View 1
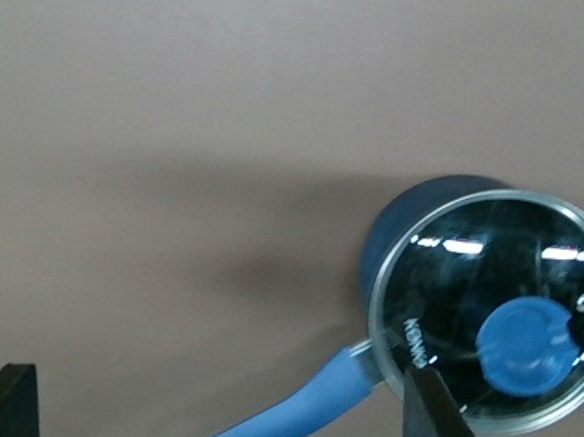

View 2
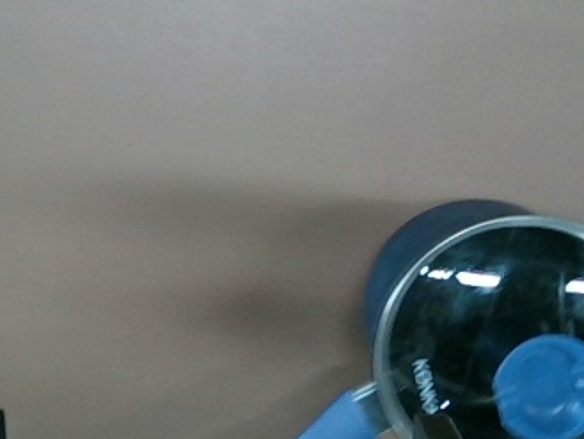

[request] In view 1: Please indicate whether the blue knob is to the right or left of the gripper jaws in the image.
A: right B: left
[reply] A
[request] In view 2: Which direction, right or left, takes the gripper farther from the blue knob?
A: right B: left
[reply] B
